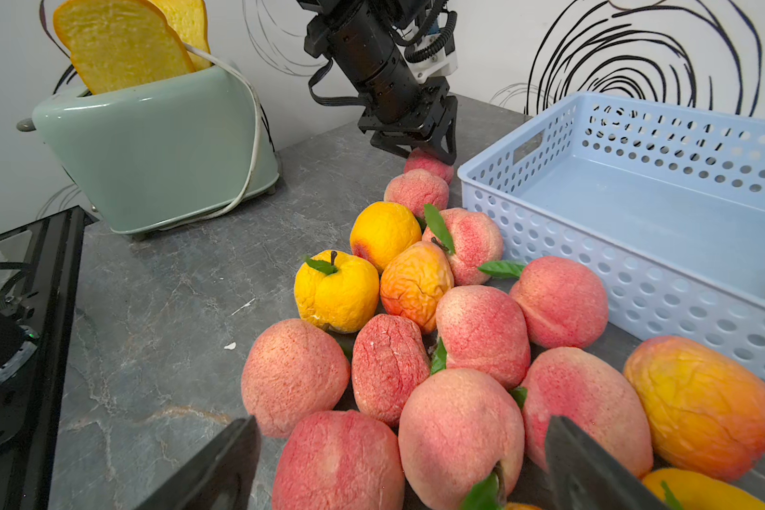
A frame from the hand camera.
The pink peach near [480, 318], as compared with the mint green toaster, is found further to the right in the image.
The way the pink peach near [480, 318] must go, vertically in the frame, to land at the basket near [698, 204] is up.
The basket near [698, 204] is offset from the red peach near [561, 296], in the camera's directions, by 219 millimeters to the right, 75 millimeters up and 135 millimeters forward.
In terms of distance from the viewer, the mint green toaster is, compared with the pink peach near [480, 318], farther.
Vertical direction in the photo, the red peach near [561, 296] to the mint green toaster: up.
